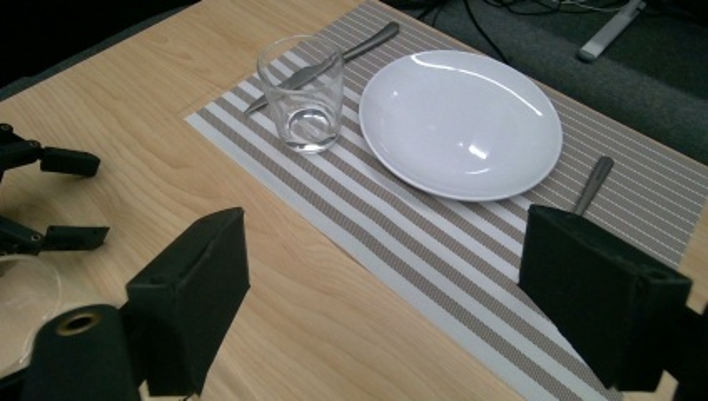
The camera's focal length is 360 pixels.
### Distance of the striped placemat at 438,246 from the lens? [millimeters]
310

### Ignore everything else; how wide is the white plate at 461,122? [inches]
8

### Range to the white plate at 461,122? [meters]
0.38

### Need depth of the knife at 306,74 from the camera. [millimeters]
345

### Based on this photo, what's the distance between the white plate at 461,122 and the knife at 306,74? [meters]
0.17

